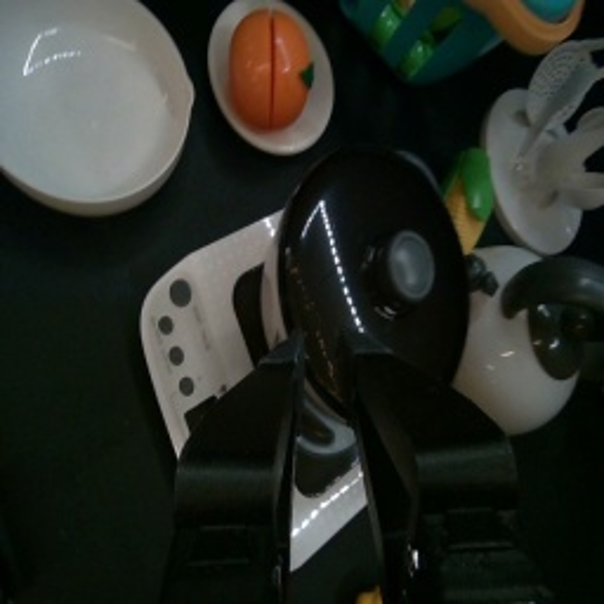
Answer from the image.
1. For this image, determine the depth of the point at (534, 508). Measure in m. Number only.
0.326
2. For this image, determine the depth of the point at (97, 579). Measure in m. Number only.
0.206
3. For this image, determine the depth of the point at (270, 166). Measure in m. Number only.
0.285
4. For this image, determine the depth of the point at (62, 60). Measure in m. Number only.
0.238
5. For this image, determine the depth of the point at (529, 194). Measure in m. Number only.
0.362
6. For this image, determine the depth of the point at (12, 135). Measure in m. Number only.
0.220
